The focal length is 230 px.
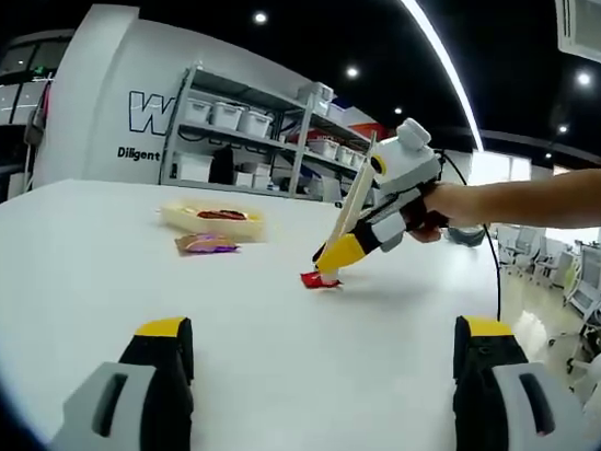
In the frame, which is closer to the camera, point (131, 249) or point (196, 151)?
point (131, 249)

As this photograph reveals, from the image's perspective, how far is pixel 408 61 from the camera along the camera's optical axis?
8.088ft

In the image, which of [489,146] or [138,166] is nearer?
[138,166]

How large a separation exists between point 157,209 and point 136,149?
2.248 metres

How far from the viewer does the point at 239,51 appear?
7.842 feet

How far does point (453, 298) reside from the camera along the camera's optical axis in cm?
25.6

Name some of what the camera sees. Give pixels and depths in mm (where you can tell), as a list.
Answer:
- white table (133,285): 170 mm
- small red food packet (319,279): 259 mm
- shallow yellow container (215,219)
- purple packet (207,245): 288 mm

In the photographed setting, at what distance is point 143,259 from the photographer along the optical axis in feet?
0.735

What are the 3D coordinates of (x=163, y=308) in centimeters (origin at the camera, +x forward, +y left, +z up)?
(15.5, 11.2, -6.7)

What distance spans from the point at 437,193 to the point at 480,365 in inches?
8.83

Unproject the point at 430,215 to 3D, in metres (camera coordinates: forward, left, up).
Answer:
(0.262, -0.166, 0.013)

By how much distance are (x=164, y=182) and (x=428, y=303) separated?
2.230m

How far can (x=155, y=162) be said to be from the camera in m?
2.186

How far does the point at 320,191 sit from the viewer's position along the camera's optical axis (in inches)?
113.33

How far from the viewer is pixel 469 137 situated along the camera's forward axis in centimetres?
406.3

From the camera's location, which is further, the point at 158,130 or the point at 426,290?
the point at 158,130

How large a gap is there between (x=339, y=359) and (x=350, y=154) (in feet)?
11.261

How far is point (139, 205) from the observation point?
488 millimetres
